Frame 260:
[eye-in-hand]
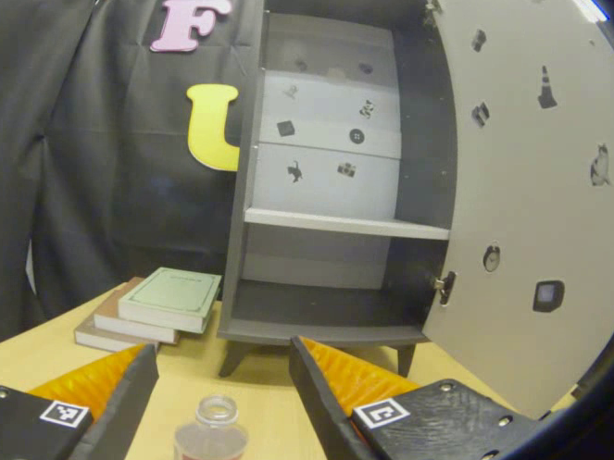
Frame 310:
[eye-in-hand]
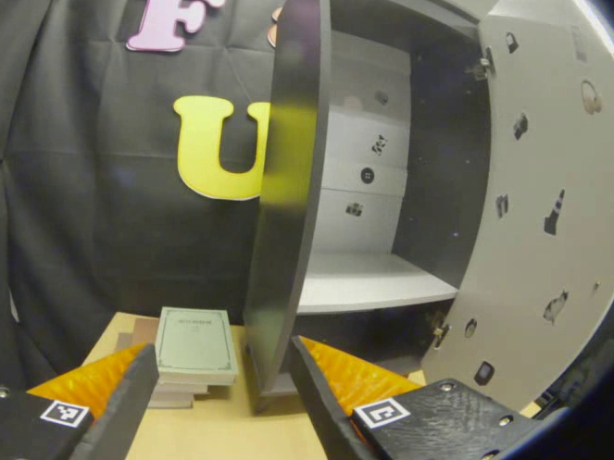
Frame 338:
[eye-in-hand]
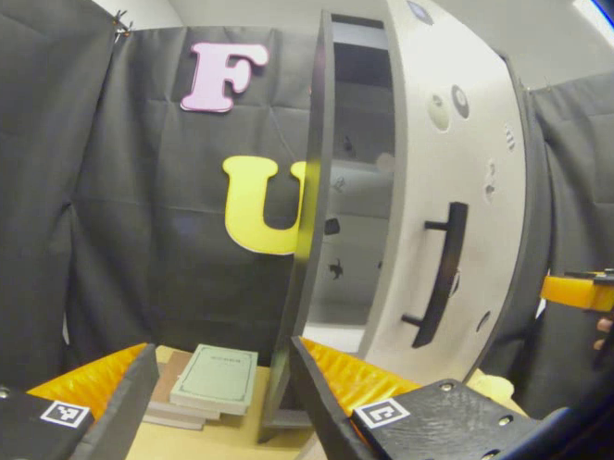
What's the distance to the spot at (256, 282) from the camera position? ~931 millimetres
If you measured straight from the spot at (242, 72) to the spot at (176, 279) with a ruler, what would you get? ~879 millimetres
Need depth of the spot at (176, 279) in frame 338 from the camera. ~907 millimetres
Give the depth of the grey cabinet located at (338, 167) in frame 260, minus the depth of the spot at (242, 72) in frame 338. -180 millimetres
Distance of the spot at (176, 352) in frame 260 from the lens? ~526 millimetres
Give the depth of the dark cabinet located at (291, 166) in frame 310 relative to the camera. ~452 millimetres
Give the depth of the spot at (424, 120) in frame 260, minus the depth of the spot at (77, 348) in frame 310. -160 millimetres
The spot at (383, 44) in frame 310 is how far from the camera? ~689 millimetres
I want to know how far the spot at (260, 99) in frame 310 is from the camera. ~802 millimetres
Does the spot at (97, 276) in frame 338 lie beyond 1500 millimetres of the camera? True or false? False
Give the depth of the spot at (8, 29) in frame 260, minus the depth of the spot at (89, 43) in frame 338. -373 millimetres
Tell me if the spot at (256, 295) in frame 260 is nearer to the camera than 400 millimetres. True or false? False
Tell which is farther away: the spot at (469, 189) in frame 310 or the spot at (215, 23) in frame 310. The spot at (215, 23) in frame 310
